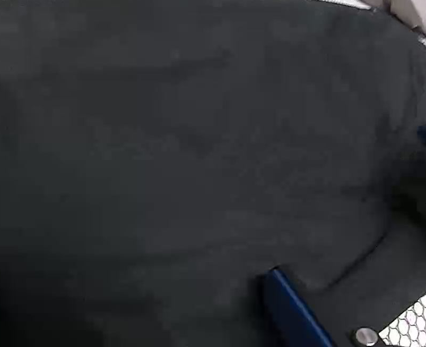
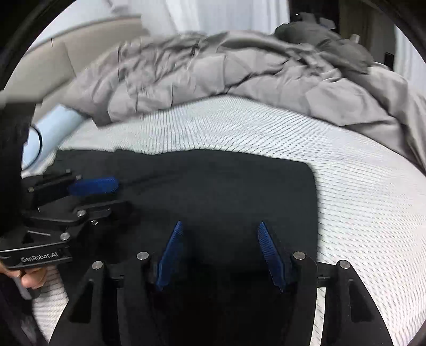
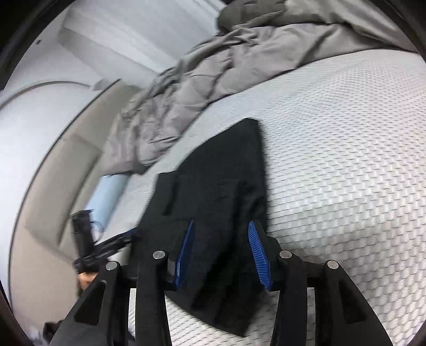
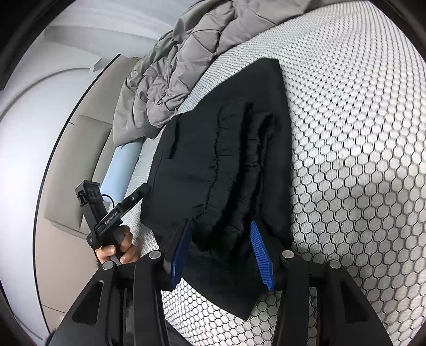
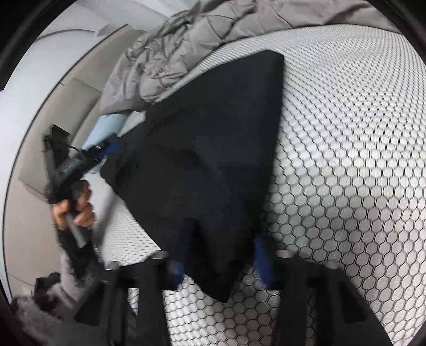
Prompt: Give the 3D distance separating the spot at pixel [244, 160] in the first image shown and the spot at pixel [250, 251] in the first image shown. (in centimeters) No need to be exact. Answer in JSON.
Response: {"estimate_cm": 4}

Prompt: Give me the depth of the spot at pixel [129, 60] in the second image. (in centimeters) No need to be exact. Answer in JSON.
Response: {"estimate_cm": 49}

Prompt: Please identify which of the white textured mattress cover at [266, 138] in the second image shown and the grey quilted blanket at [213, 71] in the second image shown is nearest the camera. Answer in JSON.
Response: {"estimate": "white textured mattress cover"}

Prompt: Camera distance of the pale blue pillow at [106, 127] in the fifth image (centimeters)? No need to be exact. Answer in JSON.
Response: {"estimate_cm": 68}

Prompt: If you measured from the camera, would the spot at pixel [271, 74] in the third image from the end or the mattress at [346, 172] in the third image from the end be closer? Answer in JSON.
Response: {"estimate": "mattress at [346, 172] in the third image from the end"}

